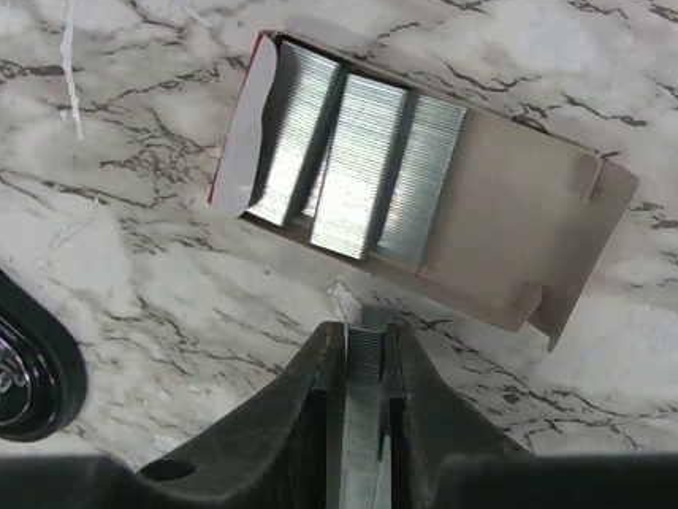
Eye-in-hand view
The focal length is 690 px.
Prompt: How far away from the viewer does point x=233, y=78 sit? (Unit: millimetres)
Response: ~147 millimetres

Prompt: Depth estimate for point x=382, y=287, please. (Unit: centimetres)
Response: ~15.4 centimetres

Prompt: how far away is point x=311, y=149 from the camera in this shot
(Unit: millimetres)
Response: ~138 millimetres

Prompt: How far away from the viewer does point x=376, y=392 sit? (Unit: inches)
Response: ~6.4 inches

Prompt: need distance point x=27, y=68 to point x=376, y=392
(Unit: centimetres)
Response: ~10.9 centimetres

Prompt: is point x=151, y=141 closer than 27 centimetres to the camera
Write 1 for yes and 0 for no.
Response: 1

